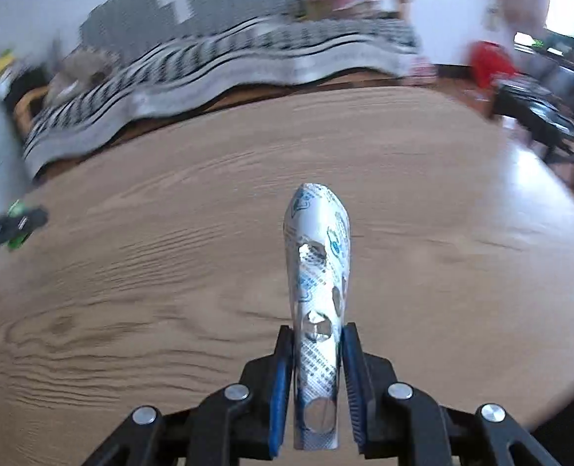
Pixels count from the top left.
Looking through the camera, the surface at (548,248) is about 20 centimeters away.
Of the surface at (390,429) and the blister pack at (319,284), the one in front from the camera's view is the surface at (390,429).
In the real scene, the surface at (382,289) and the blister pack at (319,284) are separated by 11 centimeters, point to point.
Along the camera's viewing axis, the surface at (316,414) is 9 centimeters out.
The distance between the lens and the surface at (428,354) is 16 centimeters.
